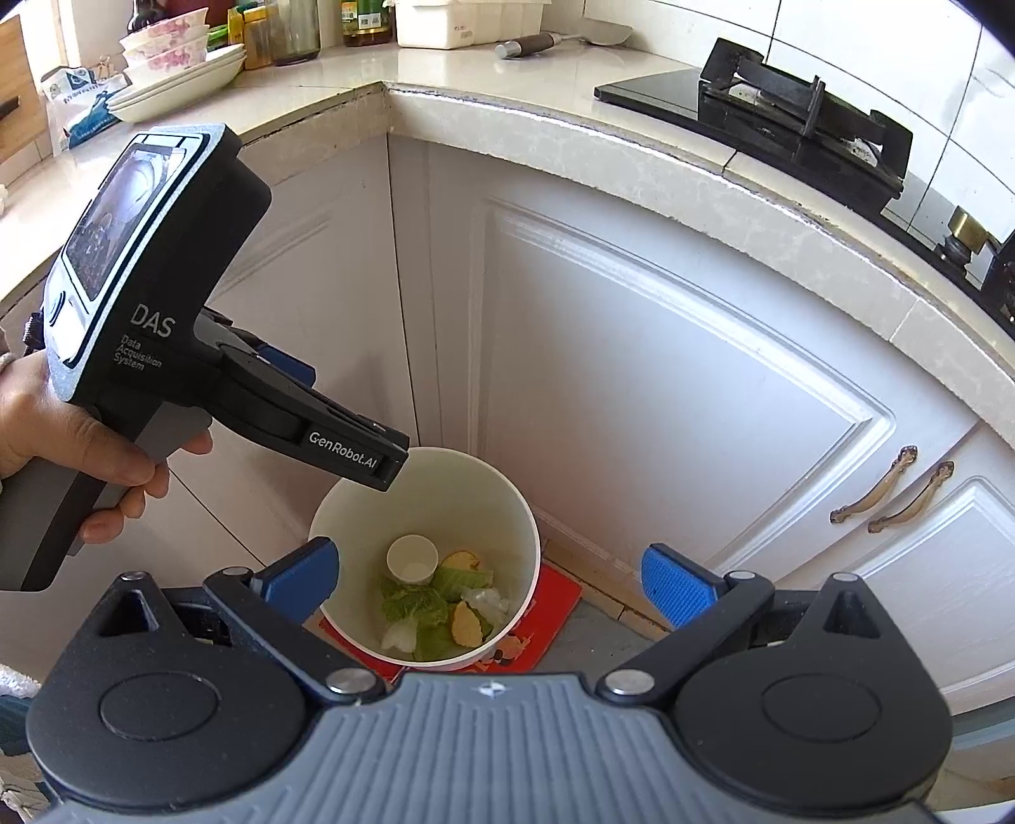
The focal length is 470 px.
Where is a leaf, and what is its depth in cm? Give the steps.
Pixel: (449, 582)
Edge pixels: (431, 582), (484, 587)
Size in the image = sqrt((484 - 431)**2 + (587 - 582)**2) = 53 px
Actual size ~ 7.7 cm
Depth = focal length * actual size / size in the image = 470 * 7.7 / 53 = 68.3 cm
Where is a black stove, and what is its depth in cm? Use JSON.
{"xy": [787, 121], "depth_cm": 31.5}
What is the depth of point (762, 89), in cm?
33.6
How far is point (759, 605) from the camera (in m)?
0.072
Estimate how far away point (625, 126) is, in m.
0.262
